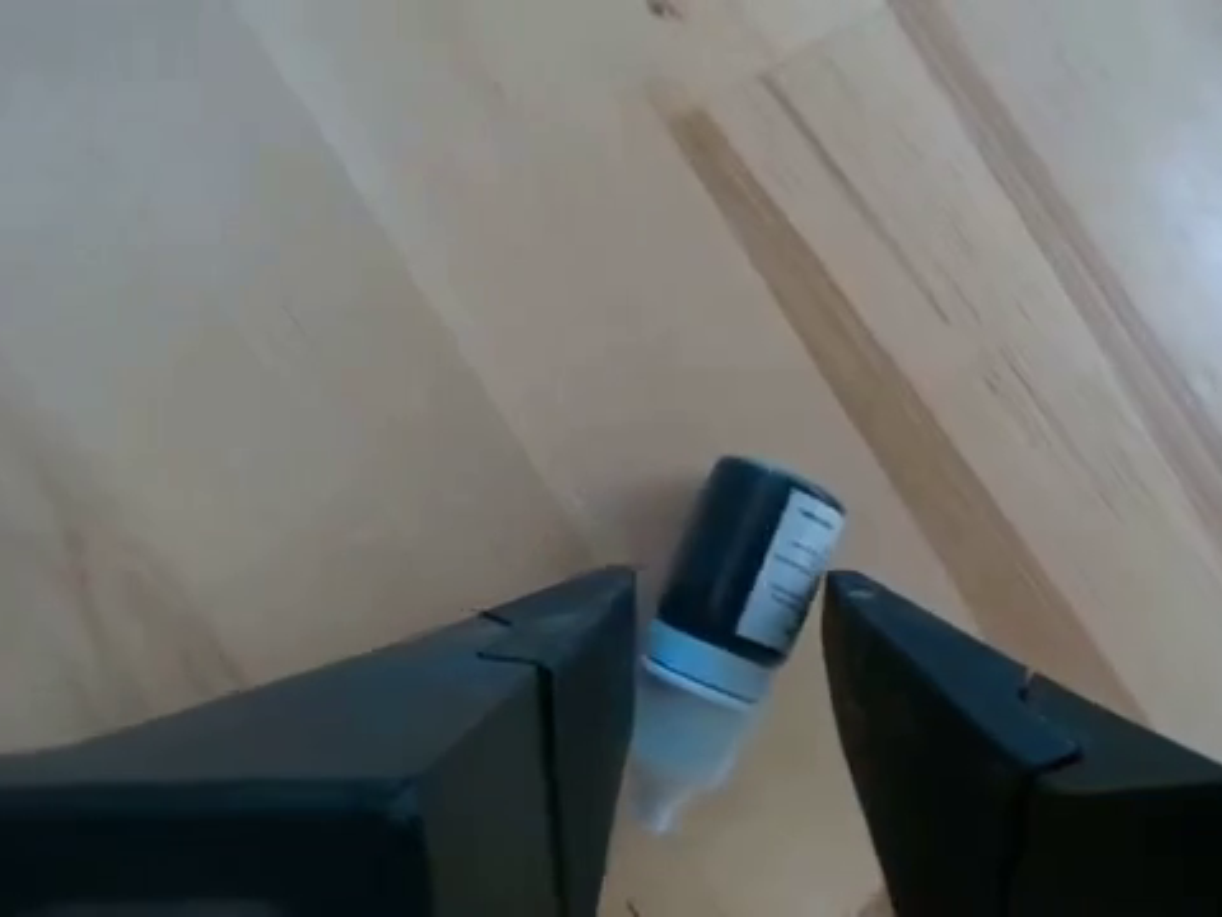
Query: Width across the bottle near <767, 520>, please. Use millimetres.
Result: 15 millimetres
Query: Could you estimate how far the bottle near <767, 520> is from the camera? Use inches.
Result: 4 inches
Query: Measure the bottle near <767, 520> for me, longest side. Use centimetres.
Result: 5 centimetres
